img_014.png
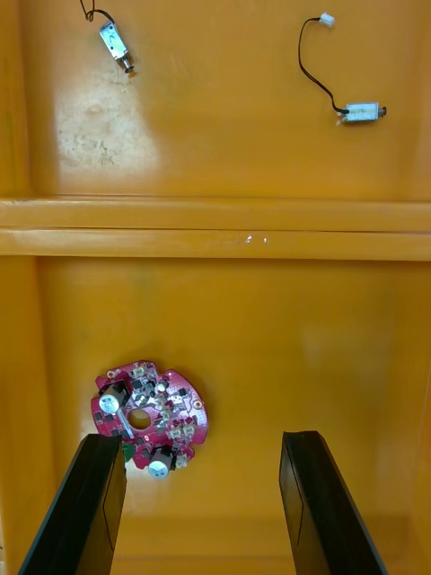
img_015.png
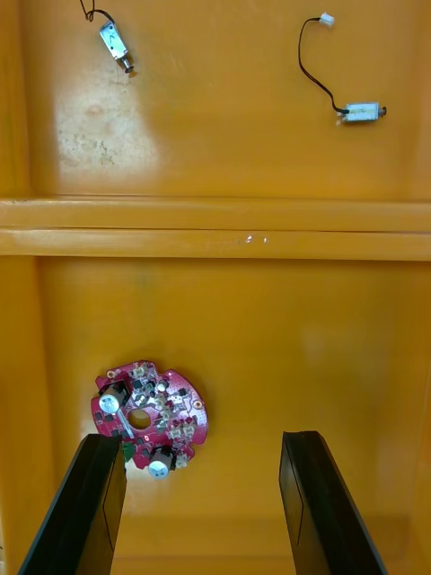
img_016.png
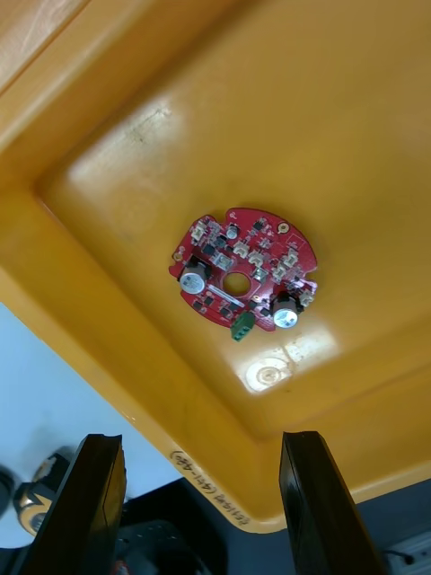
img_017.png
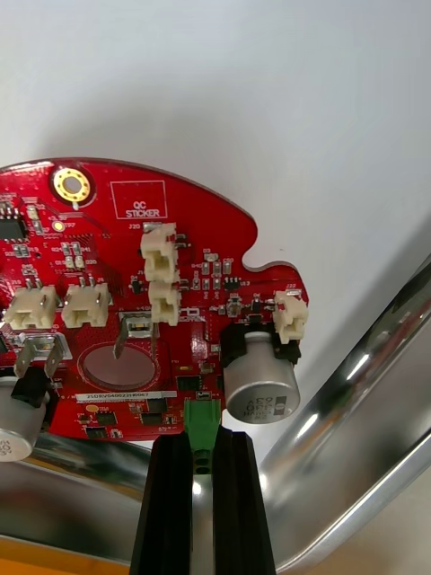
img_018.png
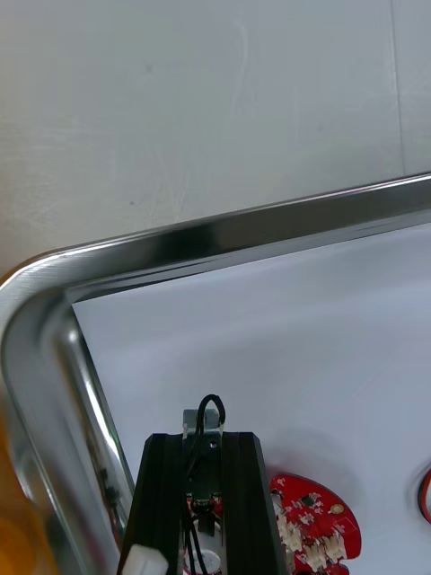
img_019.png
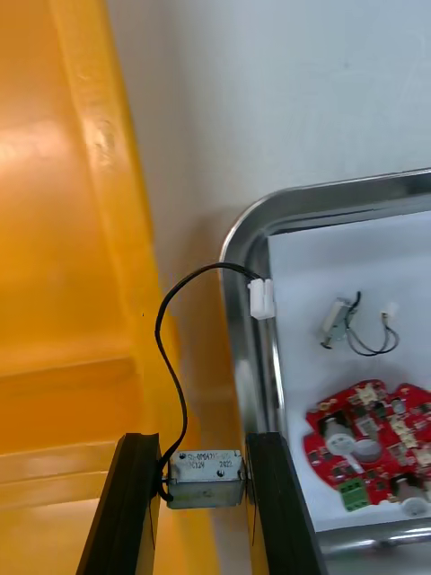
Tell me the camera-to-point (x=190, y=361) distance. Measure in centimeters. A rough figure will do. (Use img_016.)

28

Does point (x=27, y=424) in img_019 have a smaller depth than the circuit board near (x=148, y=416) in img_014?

Yes

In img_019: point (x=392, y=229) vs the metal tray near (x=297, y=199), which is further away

point (x=392, y=229)

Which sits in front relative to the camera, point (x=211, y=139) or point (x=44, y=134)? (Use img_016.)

point (x=44, y=134)

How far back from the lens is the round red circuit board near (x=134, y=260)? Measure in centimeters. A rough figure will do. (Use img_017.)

9

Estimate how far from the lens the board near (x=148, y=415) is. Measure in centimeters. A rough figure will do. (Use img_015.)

27

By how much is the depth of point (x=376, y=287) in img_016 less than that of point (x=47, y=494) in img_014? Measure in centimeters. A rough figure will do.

5

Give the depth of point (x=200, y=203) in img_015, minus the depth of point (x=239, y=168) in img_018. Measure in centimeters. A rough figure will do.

5

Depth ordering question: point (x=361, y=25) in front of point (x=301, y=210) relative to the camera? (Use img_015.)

No

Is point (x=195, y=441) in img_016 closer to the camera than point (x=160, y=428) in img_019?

No

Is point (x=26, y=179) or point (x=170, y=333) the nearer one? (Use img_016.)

point (x=26, y=179)

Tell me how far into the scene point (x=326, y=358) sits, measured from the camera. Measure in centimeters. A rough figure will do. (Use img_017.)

12

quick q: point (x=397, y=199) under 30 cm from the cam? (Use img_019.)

Yes

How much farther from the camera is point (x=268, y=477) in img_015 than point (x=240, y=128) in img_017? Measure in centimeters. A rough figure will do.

20

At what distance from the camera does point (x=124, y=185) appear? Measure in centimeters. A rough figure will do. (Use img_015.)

25

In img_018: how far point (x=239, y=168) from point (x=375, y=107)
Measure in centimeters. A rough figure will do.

6

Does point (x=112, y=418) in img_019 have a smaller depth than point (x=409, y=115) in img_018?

No

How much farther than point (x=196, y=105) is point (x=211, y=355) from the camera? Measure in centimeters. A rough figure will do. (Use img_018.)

2

